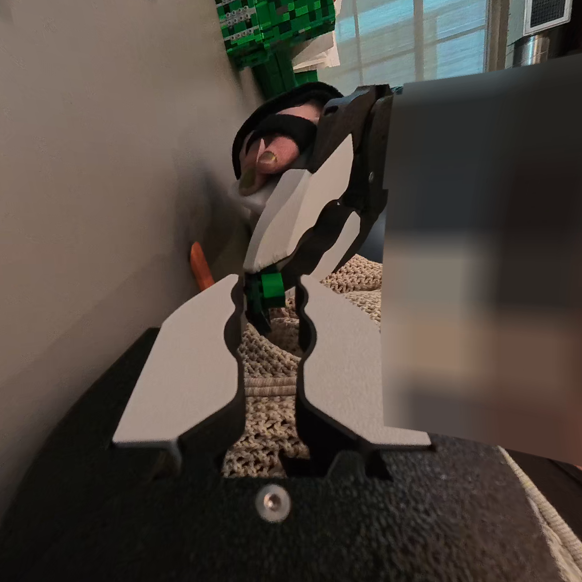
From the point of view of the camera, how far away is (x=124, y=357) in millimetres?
79

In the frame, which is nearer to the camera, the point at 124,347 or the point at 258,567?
the point at 258,567

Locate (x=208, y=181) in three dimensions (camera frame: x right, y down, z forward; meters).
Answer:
(-0.073, -0.095, 0.254)

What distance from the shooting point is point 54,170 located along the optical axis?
101 mm

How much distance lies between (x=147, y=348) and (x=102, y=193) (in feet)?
0.267

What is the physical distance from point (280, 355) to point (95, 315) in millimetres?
151

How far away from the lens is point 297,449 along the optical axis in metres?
0.182

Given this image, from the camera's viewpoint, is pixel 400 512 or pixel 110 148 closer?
pixel 400 512

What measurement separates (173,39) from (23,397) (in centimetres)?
27.1

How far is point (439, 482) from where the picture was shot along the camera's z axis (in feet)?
0.189

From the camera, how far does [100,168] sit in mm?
124

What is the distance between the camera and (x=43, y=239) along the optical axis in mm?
92

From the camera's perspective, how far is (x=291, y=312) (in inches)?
12.39

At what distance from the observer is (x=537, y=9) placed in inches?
104.83

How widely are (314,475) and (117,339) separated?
135mm

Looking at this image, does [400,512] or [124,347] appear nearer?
[400,512]

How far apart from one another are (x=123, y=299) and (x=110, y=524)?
0.324 feet

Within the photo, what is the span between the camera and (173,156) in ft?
0.638

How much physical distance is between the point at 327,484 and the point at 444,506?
0.021 m

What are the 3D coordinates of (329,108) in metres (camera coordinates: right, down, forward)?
(0.019, -0.095, 0.159)

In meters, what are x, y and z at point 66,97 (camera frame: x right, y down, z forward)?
(-0.090, -0.077, 0.113)
